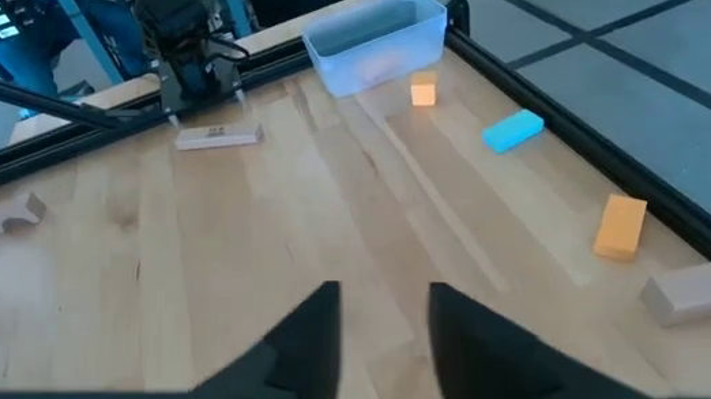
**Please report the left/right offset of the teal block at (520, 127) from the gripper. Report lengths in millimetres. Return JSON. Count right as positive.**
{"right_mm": 192}

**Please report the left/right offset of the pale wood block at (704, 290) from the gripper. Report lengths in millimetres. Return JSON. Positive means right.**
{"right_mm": 254}

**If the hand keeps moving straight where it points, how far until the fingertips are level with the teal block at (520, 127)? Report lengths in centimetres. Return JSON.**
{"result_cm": 40.4}

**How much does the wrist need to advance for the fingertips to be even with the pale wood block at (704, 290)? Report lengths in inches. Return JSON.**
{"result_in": 7.3}

